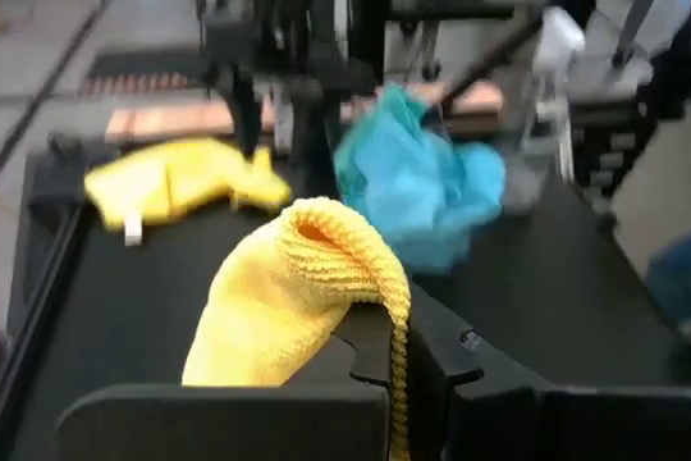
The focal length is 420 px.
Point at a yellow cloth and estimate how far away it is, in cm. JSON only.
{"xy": [181, 173], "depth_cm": 60.7}
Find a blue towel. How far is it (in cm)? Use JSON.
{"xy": [420, 183], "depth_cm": 42.7}
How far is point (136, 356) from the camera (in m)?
0.462
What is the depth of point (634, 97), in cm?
76.5
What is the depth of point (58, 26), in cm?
288.6
